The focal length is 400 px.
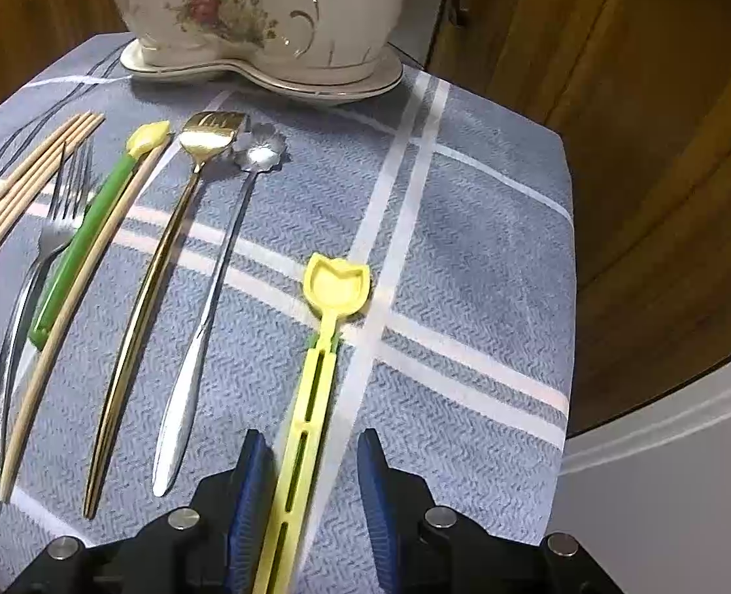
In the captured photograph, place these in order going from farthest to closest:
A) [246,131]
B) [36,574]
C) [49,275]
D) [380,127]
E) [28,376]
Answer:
[380,127], [246,131], [49,275], [28,376], [36,574]

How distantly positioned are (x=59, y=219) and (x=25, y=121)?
0.134 metres

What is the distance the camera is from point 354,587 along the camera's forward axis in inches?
4.05

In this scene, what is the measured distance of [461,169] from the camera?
21.1 cm

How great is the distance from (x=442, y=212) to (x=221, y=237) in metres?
0.103

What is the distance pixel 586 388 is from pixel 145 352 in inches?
17.05

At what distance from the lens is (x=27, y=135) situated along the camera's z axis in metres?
0.183

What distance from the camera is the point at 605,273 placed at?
1.113 feet

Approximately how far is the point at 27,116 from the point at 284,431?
291 millimetres

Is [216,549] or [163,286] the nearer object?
[216,549]

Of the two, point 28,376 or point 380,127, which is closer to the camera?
point 28,376

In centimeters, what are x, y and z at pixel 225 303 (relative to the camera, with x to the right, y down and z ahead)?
(-5.3, 0.2, 14.6)

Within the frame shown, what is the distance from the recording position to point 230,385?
130mm

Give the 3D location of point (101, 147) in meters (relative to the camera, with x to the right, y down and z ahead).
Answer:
(-0.146, -0.092, 0.183)

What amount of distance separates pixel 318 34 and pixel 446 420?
7.12 inches

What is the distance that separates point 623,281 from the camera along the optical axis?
32.2 centimetres

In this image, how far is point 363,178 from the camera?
0.633 feet

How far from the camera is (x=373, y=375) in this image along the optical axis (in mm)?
141

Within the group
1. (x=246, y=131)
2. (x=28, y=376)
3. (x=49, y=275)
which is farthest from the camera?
(x=246, y=131)

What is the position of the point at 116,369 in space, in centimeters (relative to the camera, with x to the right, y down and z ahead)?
(-8.8, 2.4, 12.1)

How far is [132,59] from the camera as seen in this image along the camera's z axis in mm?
201

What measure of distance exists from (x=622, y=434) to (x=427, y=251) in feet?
0.793

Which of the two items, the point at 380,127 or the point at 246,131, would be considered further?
the point at 380,127
